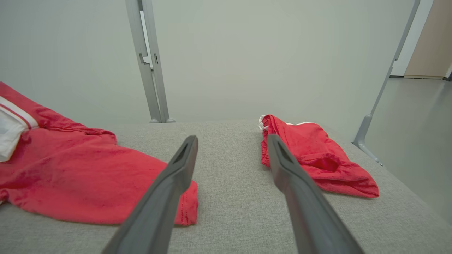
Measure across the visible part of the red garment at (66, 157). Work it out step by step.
Real span ≈ 14.2 cm
Opposite edges: (42, 213), (82, 124)
Span in pixels = sqrt((82 - 42)^2 + (213 - 124)^2) = 98 px
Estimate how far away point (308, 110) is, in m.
0.792
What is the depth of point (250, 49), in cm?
64.9
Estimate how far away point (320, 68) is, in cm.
70.6
